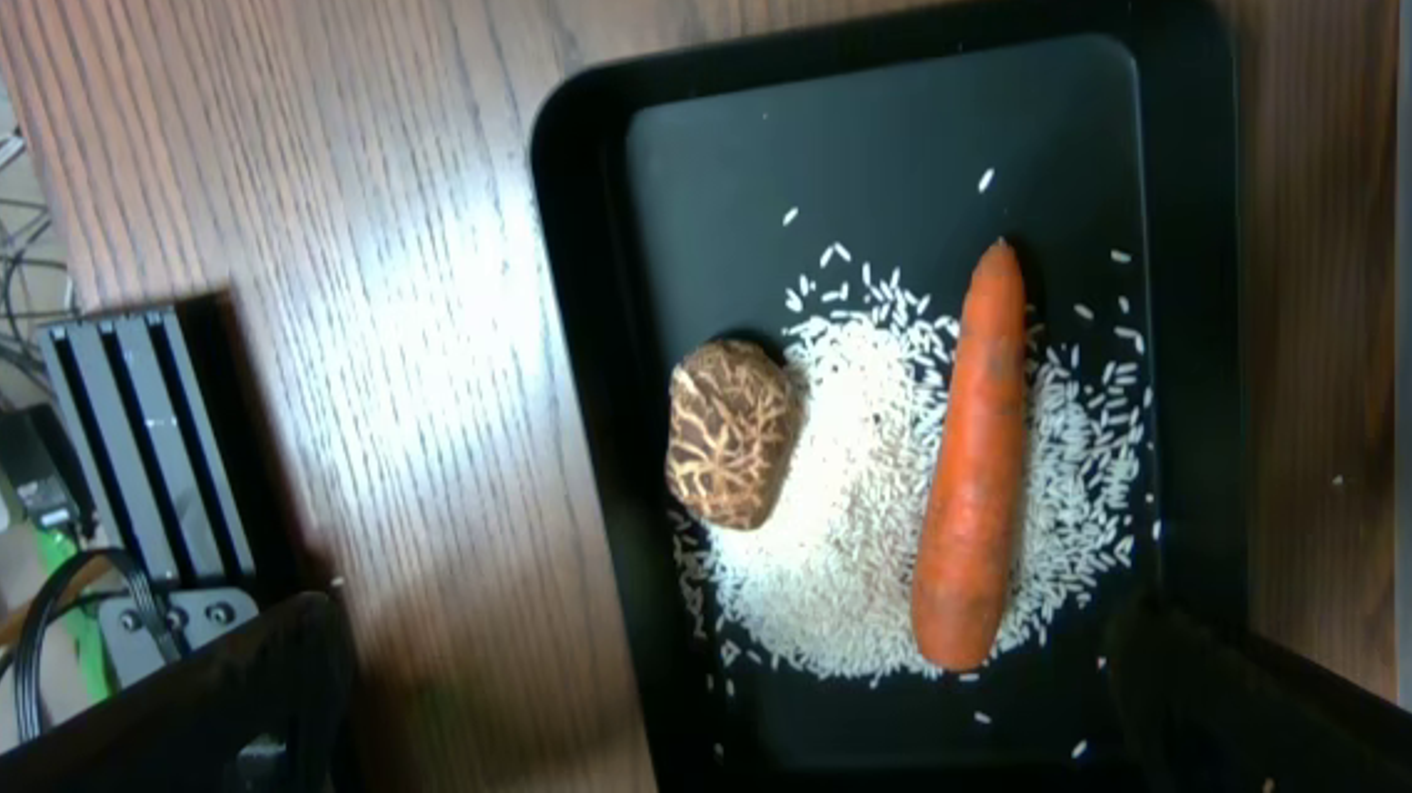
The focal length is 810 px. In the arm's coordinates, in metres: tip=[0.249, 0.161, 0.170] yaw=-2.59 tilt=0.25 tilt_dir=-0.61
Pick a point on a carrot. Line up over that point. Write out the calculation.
Carrot: at (968, 528)
Going straight down, the gripper lands at: (783, 333)
Offset right in the picture ≈ 0.059 m
Offset up in the picture ≈ -0.054 m
Picture right, in the arm's axes = (cos(yaw), sin(yaw)) = (cos(-2.59), sin(-2.59)) = (-0.852, -0.524)
Picture up, in the arm's axes = (-sin(yaw), cos(yaw)) = (0.524, -0.852)
Move = offset right · picture right + offset up · picture up = 0.059 · (-0.852, -0.524) + (-0.054) · (0.524, -0.852) = (-0.079, 0.015) m
Target = tip + move = (0.249, 0.161) + (-0.079, 0.015) = (0.170, 0.176) m
Length of the move = √((-0.079)² + 0.015²) = 0.080 m
Lined up to begin with (within 0.02 m)? 0.080 ≥ 0.02, so no
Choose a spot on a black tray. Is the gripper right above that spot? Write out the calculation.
Black tray: at (1062, 83)
Going straight down, the gripper lands at: (783, 333)
Offset right in the picture ≈ 0.081 m
Offset up in the picture ≈ 0.079 m
Picture right, in the arm's axes = (cos(yaw), sin(yaw)) = (cos(-2.59), sin(-2.59)) = (-0.852, -0.524)
Picture up, in the arm's axes = (-sin(yaw), cos(yaw)) = (0.524, -0.852)
Move = offset right · picture right + offset up · picture up = 0.081 · (-0.852, -0.524) + 0.079 · (0.524, -0.852) = (-0.028, -0.110) m
Target = tip + move = (0.249, 0.161) + (-0.028, -0.110) = (0.221, 0.051) m
Length of the move = √((-0.028)² + (-0.110)²) = 0.114 m
Lined up (within 0.02 m)? 0.114 ≥ 0.02, so no
